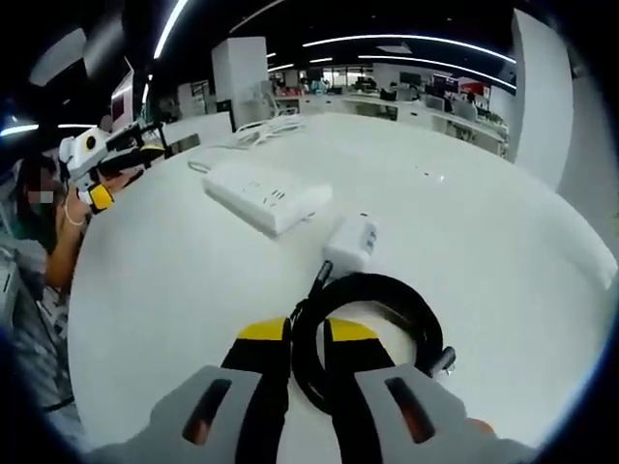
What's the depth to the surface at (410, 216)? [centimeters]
around 22.3 centimetres

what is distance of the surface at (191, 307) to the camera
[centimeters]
around 15.0 centimetres

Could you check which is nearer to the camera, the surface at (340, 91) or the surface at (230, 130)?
the surface at (230, 130)

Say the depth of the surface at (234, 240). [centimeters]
around 21.3 centimetres

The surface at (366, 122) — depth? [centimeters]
around 71.4 centimetres

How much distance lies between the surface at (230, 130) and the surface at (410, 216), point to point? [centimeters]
around 220.0 centimetres

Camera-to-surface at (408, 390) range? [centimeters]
around 4.6 centimetres

